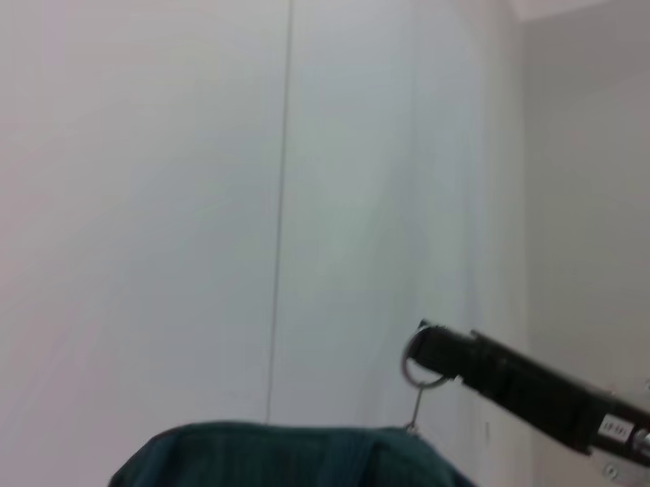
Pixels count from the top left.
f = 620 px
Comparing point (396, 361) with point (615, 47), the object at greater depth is point (615, 47).
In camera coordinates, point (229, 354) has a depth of 601 mm.
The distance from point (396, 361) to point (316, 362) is 205 mm.
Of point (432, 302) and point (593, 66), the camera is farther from point (593, 66).
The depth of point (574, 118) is 1504 mm.
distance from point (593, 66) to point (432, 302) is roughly 862 mm
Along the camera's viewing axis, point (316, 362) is 725 mm out.
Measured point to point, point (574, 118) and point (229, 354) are 1217 mm apart.
